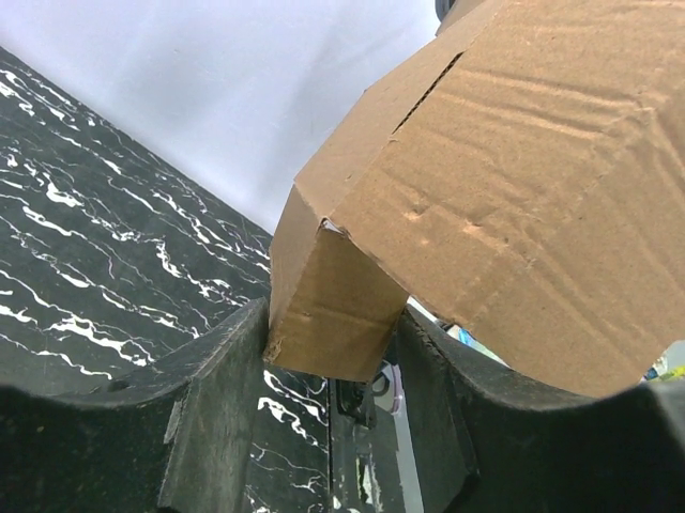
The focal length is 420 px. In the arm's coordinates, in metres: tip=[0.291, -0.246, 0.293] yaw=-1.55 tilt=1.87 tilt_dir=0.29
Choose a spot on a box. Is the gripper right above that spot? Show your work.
Box: pixel (500, 184)
Where the gripper would land: below the picture
Gap right in the picture ≈ -0.008 m
Gap up in the picture ≈ -0.033 m (measured in the arm's xy plane; from this camera angle, the point appears above the landing spot)
Picture right, in the arm's axes = (cos(yaw), sin(yaw)) = (cos(-1.55), sin(-1.55)) = (0.021, -1.000)
Picture up, in the arm's axes = (-sin(yaw), cos(yaw)) = (1.000, 0.021)
Move = gap right × picture right + gap up × picture up = -0.008 × (0.021, -1.000) + (-0.033) × (1.000, 0.021) = (-0.033, 0.007) m
New position = tip + move = (0.291, -0.246) + (-0.033, 0.007) = (0.258, -0.239) m
Distance to move = √((-0.033)² + 0.007²) = 0.034 m
Lined up (within 0.02 m)? 0.034 ≥ 0.02, so no
